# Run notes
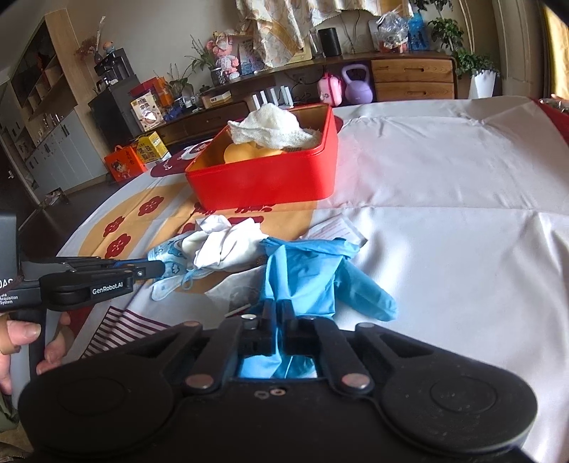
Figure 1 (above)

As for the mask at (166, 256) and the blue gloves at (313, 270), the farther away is the mask.
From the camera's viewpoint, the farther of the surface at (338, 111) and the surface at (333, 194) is the surface at (338, 111).
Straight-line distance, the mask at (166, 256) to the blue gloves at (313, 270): 160 millimetres.
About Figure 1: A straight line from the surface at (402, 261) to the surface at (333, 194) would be 123 millimetres long.
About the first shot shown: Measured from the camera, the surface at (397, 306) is 173 millimetres away.
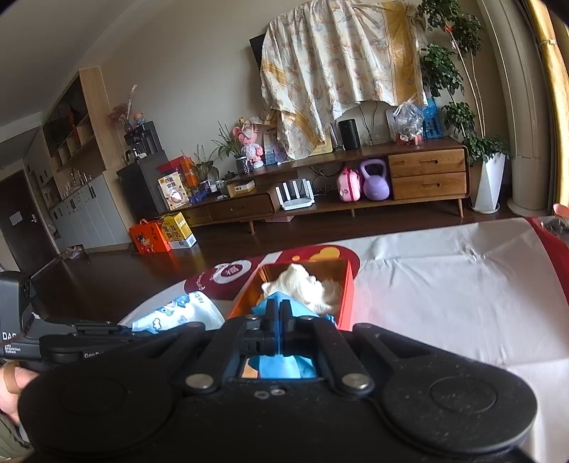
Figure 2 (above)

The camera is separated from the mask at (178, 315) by 263 millimetres.
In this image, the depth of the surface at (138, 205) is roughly 2356 millimetres.
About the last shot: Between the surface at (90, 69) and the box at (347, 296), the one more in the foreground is the box at (347, 296).
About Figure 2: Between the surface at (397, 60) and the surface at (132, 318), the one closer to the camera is the surface at (132, 318).
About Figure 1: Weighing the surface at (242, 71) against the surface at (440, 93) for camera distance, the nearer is the surface at (440, 93).
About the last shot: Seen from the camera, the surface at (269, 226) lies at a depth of 2112 millimetres.
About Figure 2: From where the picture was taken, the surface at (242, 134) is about 1904 millimetres away.
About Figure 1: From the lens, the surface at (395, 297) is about 179 millimetres away.
